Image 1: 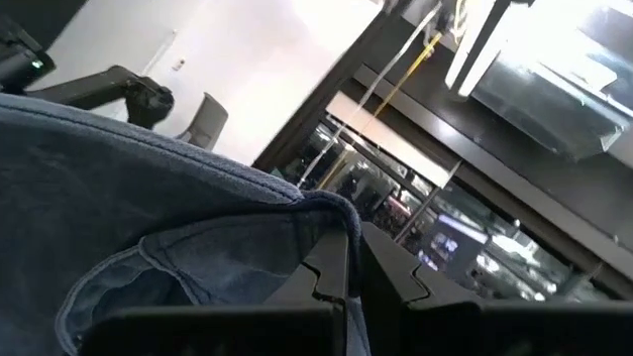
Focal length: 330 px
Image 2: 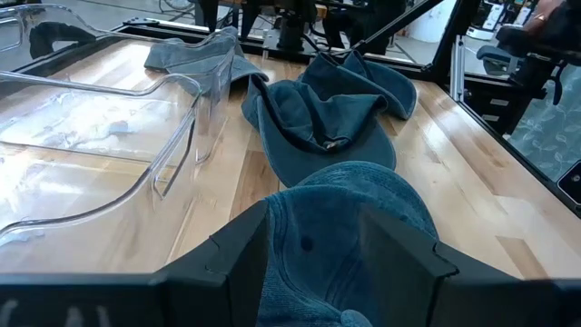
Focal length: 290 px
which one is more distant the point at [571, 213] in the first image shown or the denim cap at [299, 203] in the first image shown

The point at [571, 213] in the first image shown.

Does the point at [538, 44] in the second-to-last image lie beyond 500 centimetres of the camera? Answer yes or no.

No.

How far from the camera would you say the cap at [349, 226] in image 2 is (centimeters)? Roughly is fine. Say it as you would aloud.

Twenty centimetres.

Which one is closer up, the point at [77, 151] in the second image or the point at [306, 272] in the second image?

The point at [306, 272] in the second image.

